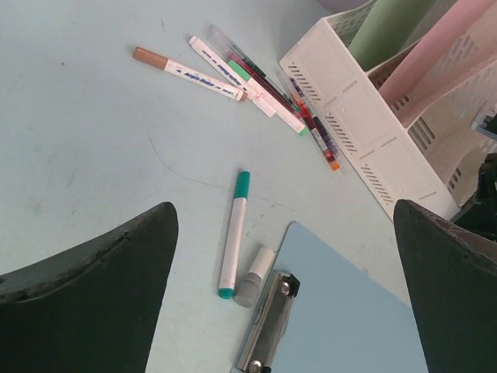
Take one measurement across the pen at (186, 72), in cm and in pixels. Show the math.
Real size ~ 12.3 cm
Edge pixels: (134, 51), (246, 97)
Apparent size = sqrt((246 - 134)**2 + (97 - 51)**2) = 121 px
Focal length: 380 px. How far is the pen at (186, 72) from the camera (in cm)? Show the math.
Depth = focal length * real size / apparent size = 380 * 12.3 / 121 = 38.6 cm
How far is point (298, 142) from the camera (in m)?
0.457
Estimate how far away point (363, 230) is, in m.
0.460
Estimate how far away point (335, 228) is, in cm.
43.2
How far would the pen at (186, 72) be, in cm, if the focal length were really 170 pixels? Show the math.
Depth = focal length * real size / apparent size = 170 * 12.3 / 121 = 17.3 cm
